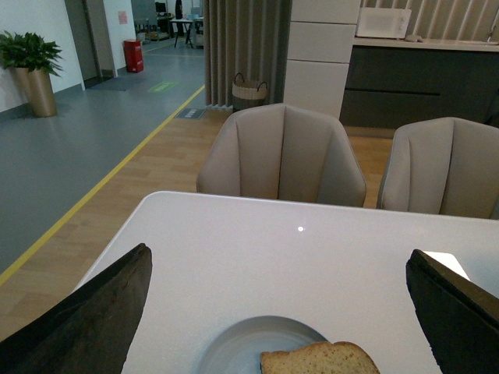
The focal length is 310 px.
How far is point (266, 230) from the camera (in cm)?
71.2
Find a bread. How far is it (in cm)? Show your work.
Pixel: (320, 359)
Endpoints: (260, 357), (369, 357)
Apparent size = 369 - 260 = 109 px
True size ≈ 14.0 cm
Depth = focal length · true size / apparent size = 310 · 14.0 / 109 = 39.8 cm
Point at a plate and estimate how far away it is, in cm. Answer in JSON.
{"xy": [233, 350], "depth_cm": 44.1}
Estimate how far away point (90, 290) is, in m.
0.075
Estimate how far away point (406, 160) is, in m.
0.858
